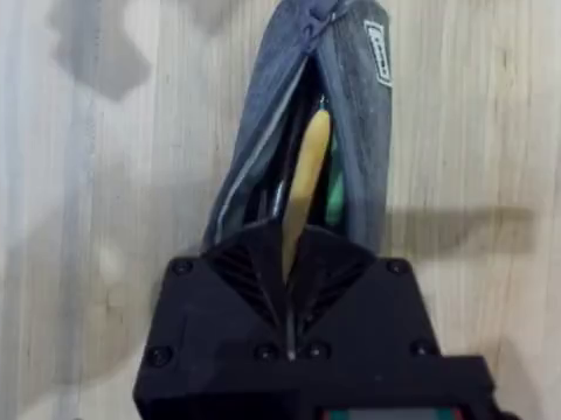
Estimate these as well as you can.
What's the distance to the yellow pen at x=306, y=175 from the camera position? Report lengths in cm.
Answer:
around 20 centimetres
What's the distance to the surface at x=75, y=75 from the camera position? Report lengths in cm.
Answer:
around 32 centimetres
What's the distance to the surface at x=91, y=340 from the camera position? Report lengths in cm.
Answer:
around 32 centimetres
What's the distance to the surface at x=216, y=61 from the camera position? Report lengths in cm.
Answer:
around 30 centimetres
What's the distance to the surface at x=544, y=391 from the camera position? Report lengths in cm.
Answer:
around 28 centimetres
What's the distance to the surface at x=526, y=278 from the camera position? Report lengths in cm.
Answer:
around 28 centimetres
